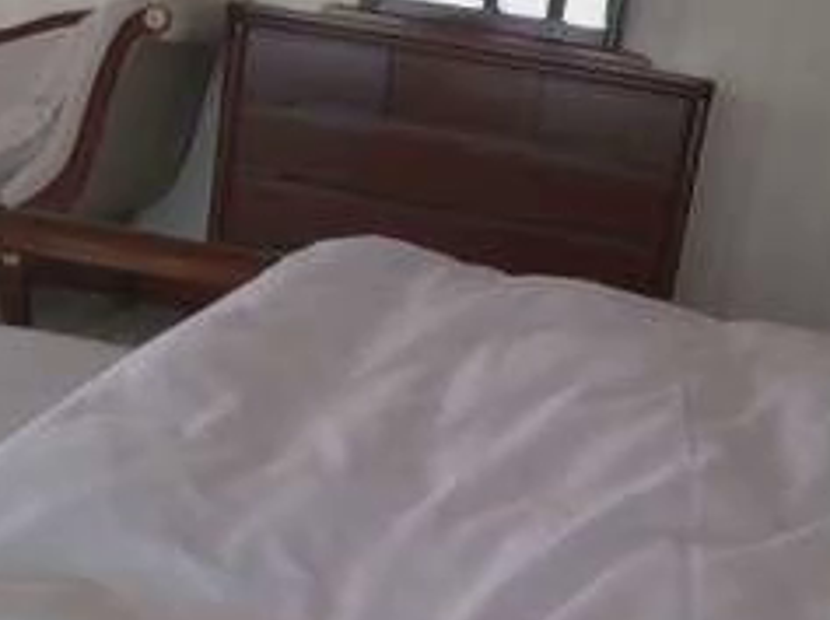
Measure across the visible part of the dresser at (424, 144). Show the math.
Real size ≈ 111.8 cm
Opposite edges: (223, 121), (696, 176)
Apparent size = √((696 − 223)² + (176 − 121)²) = 476 px
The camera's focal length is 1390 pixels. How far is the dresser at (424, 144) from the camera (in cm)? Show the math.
Depth = focal length × real size ÷ apparent size = 1390 × 111.8 ÷ 476 = 326.5 cm
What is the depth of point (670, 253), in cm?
326.3
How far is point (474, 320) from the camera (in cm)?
148.4
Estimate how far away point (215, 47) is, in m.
3.279
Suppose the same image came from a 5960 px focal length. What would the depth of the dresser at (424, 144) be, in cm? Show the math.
Depth = focal length × real size ÷ apparent size = 5960 × 111.8 ÷ 476 = 1399.8 cm
